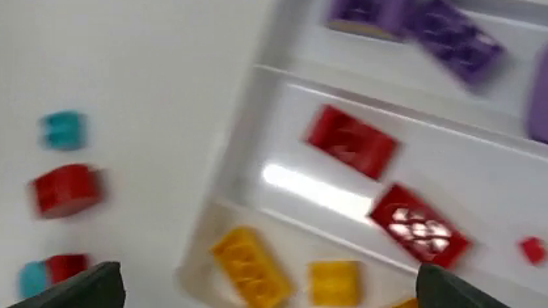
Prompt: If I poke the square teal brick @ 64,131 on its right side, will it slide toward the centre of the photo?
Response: No

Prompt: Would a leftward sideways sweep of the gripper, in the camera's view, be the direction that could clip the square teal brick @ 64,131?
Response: Yes

